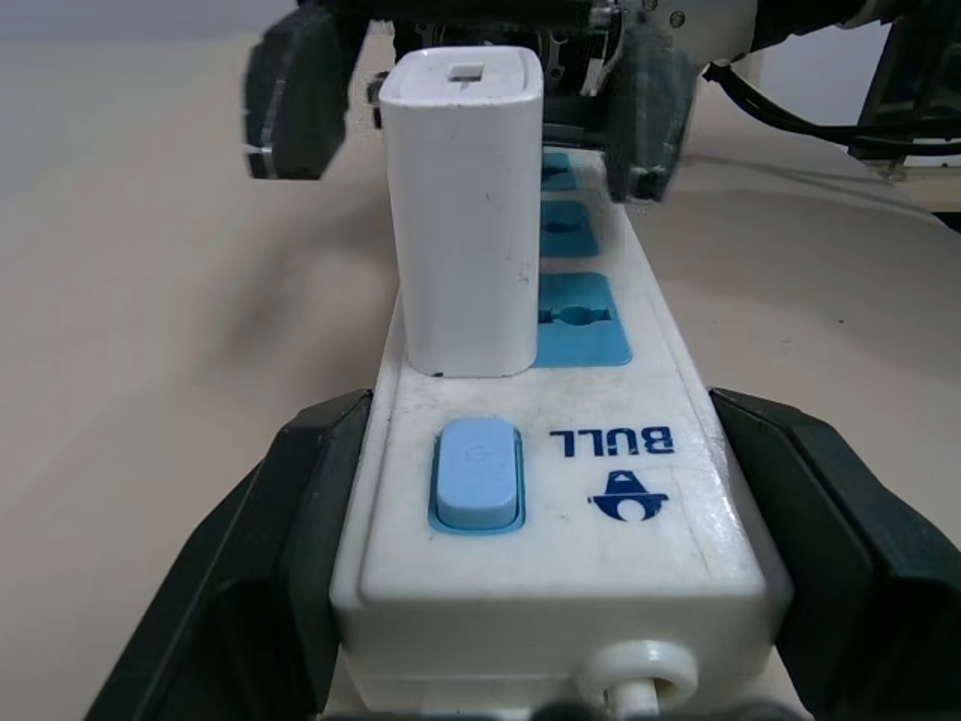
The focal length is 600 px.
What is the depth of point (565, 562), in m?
0.07
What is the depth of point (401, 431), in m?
0.09
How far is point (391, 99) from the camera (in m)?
0.08
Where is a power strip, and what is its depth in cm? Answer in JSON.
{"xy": [601, 449], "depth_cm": 8.4}
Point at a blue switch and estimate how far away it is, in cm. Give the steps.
Location: (476, 475)
Edge pixels: (433, 474), (518, 474)
Apparent size = 518 - 433 = 85 px
Actual size ≈ 1.1 cm
Distance = focal length * actual size / apparent size = 600 * 1.1 / 85 = 7.8 cm
